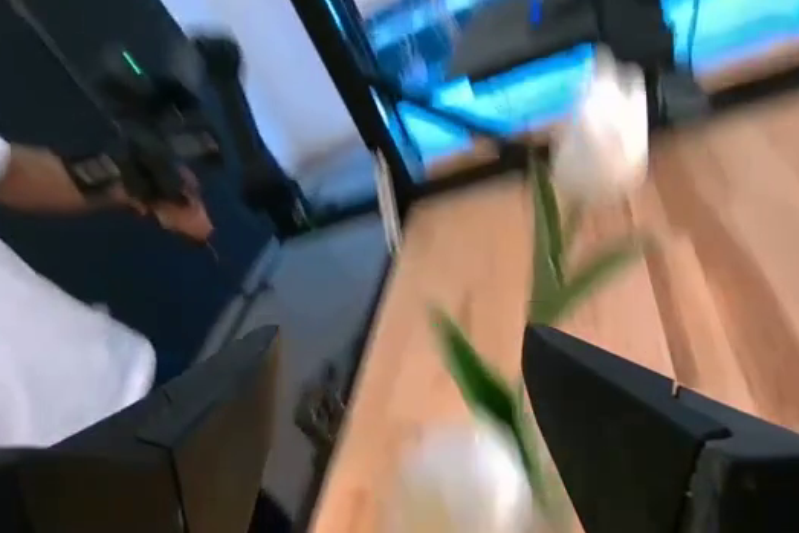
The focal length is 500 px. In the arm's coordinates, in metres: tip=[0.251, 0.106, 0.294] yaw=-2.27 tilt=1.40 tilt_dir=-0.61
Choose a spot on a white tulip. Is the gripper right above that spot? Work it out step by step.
White tulip: pixel (602, 144)
Spot straight below the gripper: below the picture
Offset right in the picture ≈ 0.073 m
Offset up in the picture ≈ 0.084 m
Picture right, in the arm's axes = (cos(yaw), sin(yaw)) = (cos(-2.27), sin(-2.27)) = (-0.644, -0.765)
Picture up, in the arm's axes = (-sin(yaw), cos(yaw)) = (0.765, -0.644)
Move = offset right × picture right + offset up × picture up = 0.073 × (-0.644, -0.765) + 0.084 × (0.765, -0.644) = (0.017, -0.110) m
Target = tip + move = (0.251, 0.106) + (0.017, -0.110) = (0.268, -0.004) m
Length of the move = √(0.017² + (-0.110)²) = 0.111 m
Lined up (within 0.02 m)? 0.111 ≥ 0.02, so no
